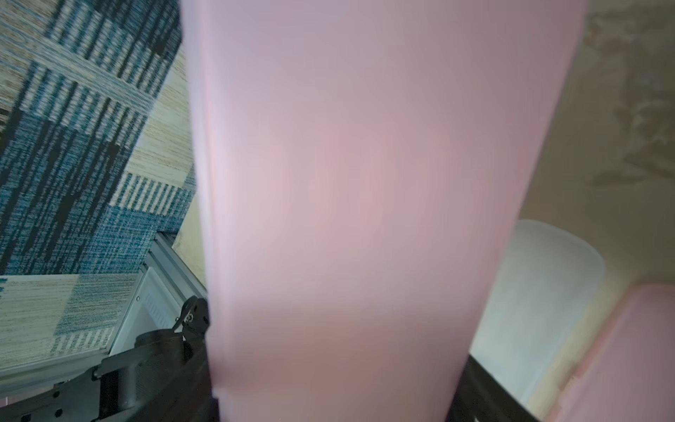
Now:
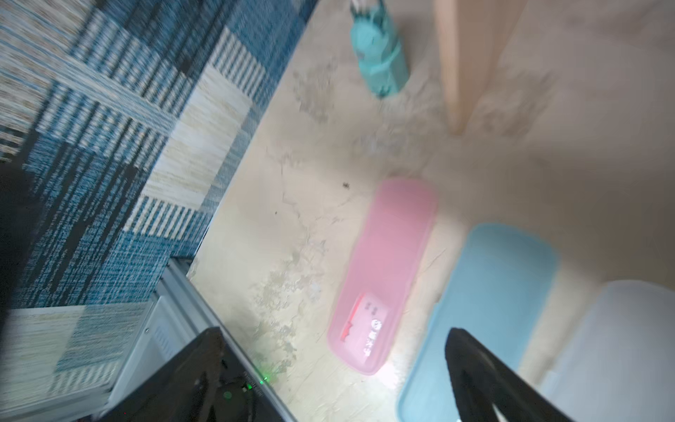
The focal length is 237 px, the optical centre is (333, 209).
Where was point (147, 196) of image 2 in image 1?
[130, 173]
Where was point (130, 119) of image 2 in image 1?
[108, 99]
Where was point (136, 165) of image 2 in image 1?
[117, 143]
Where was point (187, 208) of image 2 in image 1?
[170, 185]
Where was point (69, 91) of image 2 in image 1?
[47, 71]
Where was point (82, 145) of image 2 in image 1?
[64, 123]
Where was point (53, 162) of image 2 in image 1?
[38, 139]
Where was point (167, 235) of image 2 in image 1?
[152, 211]
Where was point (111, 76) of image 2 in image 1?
[86, 57]
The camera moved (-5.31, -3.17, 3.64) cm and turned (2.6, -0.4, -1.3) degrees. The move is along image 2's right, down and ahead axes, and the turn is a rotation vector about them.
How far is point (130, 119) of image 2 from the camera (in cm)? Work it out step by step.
In image 1: (108, 99)
Lens distortion: small, but non-square pixels can throw off triangulation
Depth by eye ~ 37.7 cm
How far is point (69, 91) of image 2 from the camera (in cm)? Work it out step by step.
In image 1: (47, 71)
Lens distortion: small, but non-square pixels can throw off triangulation
Depth by eye ~ 31.9 cm
